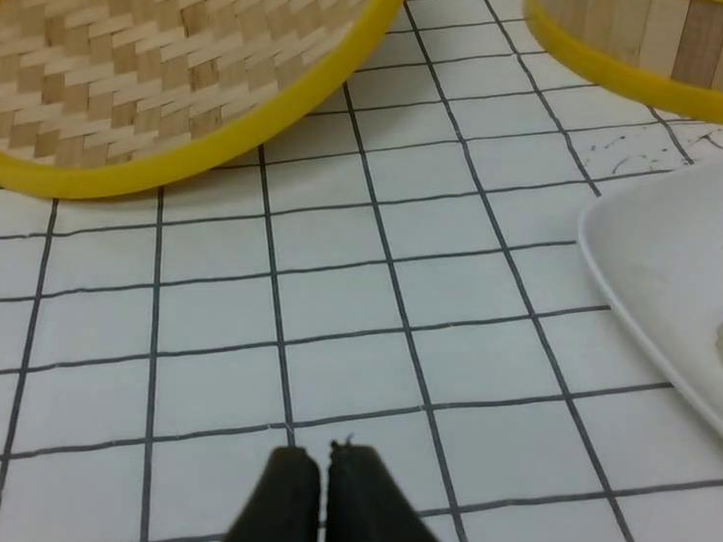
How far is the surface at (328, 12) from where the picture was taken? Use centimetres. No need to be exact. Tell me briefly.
The surface at (328, 12) is at a depth of 41 cm.
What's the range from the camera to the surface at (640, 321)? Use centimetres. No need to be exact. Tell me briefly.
The camera sees the surface at (640, 321) at a depth of 31 cm.
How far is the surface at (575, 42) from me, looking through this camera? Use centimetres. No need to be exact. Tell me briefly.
The surface at (575, 42) lies at roughly 45 cm from the camera.
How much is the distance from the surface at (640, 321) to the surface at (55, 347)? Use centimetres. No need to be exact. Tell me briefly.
The real-world distance between the surface at (640, 321) and the surface at (55, 347) is approximately 21 cm.
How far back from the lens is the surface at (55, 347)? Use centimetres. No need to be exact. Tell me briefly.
Seen from the camera, the surface at (55, 347) lies at a depth of 31 cm.
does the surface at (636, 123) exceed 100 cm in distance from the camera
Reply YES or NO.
NO.
